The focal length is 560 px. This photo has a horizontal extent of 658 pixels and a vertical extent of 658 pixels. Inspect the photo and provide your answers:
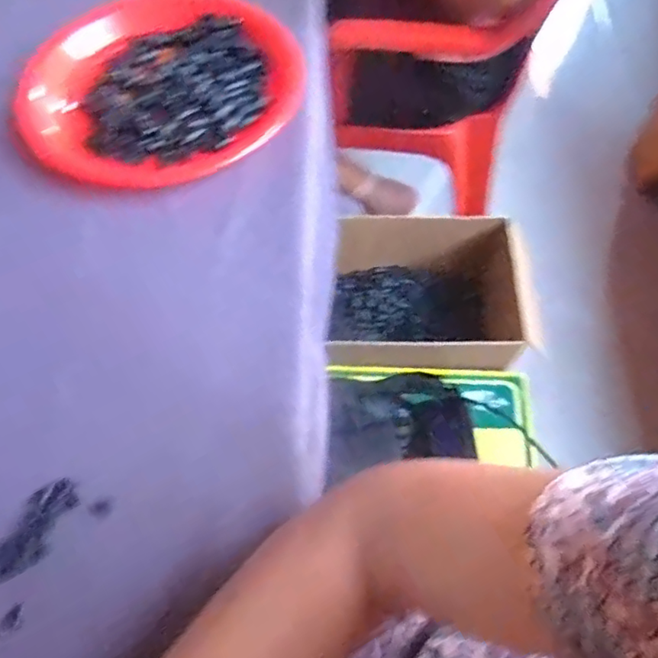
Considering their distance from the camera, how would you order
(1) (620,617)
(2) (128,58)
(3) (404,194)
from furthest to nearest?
(3) (404,194)
(2) (128,58)
(1) (620,617)

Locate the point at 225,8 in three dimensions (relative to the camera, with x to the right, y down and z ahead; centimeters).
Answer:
(-11.0, -34.0, 59.7)

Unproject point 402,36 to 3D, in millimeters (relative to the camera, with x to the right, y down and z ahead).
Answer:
(85, -342, 664)

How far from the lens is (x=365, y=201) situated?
1.009 m

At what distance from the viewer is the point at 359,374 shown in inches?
33.66

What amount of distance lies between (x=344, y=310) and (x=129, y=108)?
0.567 meters

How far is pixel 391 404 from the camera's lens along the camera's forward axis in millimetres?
837

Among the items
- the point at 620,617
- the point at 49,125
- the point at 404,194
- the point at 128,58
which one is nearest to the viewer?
the point at 620,617

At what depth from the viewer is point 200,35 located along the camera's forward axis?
22.82 inches

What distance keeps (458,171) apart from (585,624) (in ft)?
2.592

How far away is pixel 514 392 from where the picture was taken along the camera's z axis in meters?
0.854

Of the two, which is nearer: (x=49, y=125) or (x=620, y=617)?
(x=620, y=617)

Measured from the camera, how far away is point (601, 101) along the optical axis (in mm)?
1517

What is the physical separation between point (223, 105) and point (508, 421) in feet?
1.832

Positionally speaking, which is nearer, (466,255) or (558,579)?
(558,579)

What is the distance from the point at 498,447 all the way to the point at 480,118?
48.2 cm

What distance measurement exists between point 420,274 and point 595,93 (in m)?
0.903

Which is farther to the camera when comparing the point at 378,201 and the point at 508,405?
the point at 378,201

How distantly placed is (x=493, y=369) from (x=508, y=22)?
18.38 inches

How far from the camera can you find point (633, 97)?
4.787ft

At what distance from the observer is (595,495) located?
214 millimetres

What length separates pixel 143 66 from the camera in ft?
1.860

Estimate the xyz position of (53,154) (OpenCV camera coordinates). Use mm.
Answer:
(-244, -154, 490)
